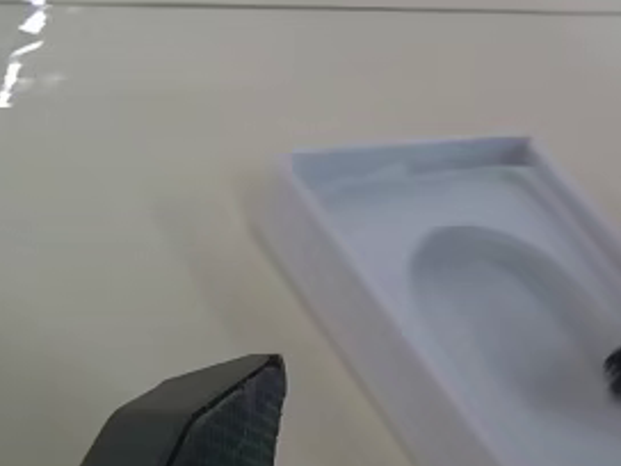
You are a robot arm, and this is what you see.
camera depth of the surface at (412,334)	0.20 meters.
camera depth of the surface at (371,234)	0.23 meters.
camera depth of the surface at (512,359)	0.22 meters.
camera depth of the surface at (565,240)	0.26 meters.
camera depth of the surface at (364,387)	0.20 meters.
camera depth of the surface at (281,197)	0.22 meters.
